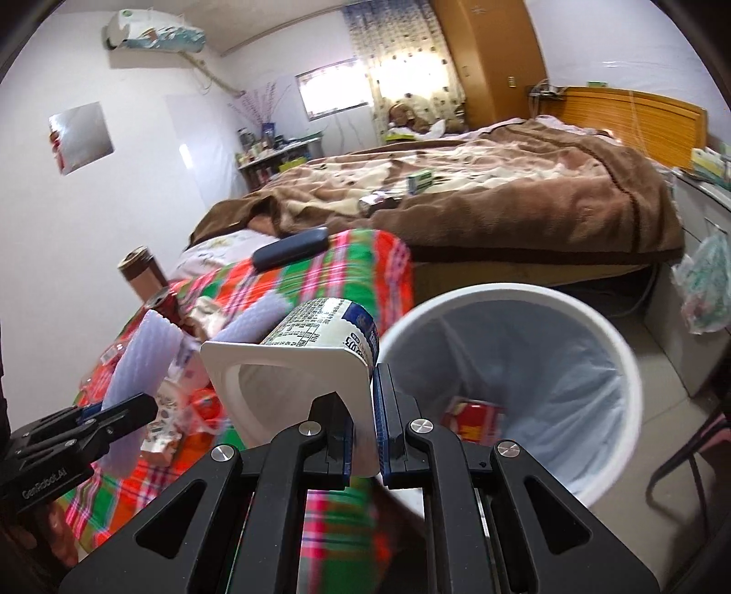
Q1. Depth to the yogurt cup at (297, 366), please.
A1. 0.082 metres.

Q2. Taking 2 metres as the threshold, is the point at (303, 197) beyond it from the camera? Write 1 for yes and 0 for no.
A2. 0

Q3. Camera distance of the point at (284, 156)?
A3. 2.278 metres.

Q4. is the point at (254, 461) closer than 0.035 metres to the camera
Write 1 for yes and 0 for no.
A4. 0

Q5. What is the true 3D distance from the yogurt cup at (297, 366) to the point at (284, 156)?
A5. 2.671 metres.

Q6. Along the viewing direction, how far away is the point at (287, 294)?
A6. 0.383 metres.

